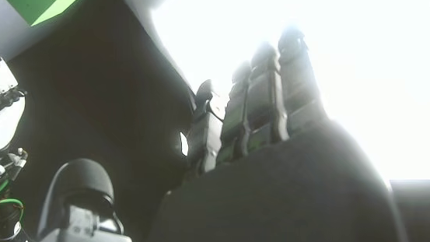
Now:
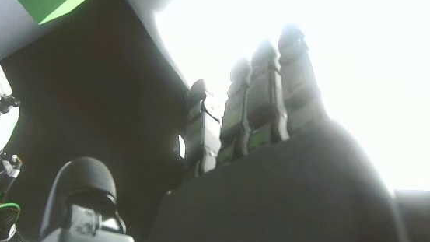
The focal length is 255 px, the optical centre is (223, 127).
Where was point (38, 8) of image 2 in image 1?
[29, 9]
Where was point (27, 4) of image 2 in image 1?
[18, 6]
